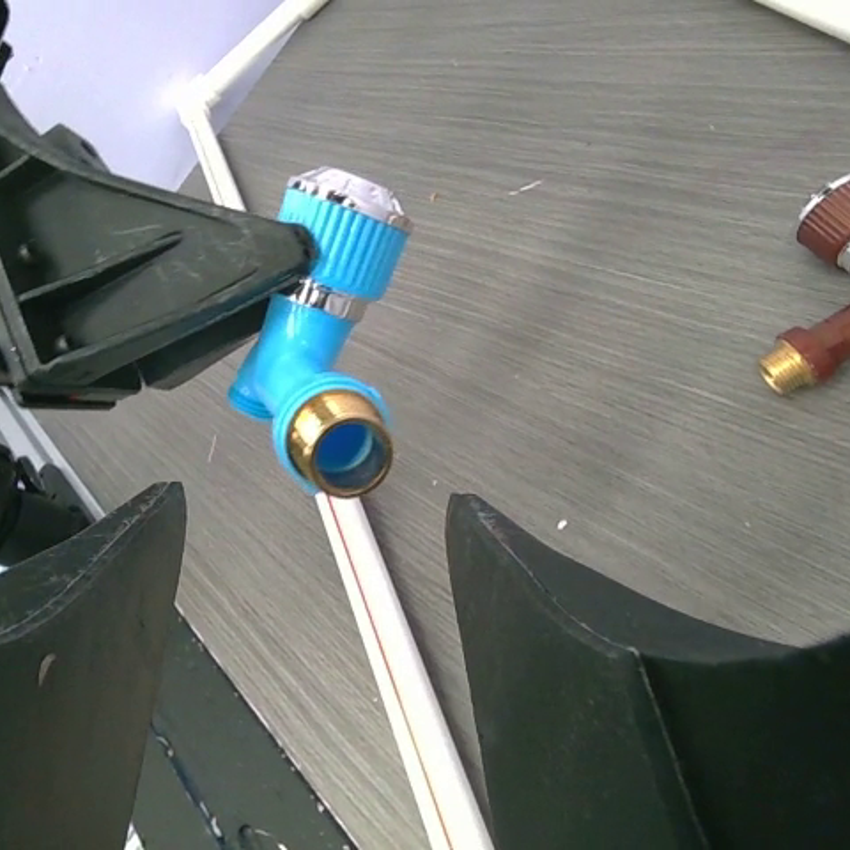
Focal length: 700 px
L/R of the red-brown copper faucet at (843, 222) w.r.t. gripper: right
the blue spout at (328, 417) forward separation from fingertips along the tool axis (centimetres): 1.8
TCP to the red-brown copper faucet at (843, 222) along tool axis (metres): 0.182
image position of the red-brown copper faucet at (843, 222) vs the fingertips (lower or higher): higher
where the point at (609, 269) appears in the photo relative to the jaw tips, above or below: above
